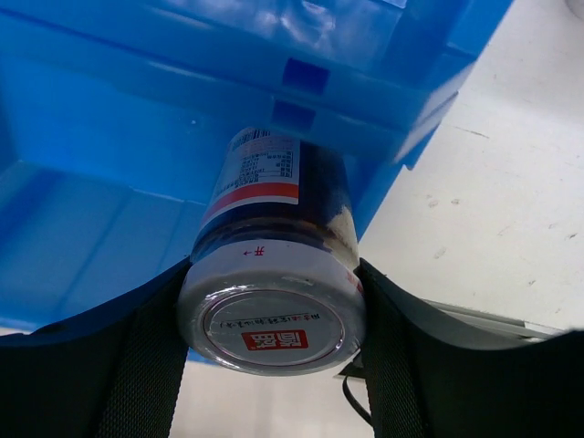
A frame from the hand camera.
Q1. Which is more close to camera, the point at column 275, row 397 or the point at column 147, row 413?
A1. the point at column 147, row 413

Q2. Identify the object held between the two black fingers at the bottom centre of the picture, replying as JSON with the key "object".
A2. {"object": "jar"}

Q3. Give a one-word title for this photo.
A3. Jar

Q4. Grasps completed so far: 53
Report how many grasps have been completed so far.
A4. 53 grasps

Q5. How far back from the lens is the point at column 274, row 274? Roughly is fine.
A5. 97 mm

Q6. camera to the point at column 122, row 422 distance pls
Roughly is fine.
A6. 81 mm

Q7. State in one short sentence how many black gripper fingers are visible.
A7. There are two black gripper fingers visible.

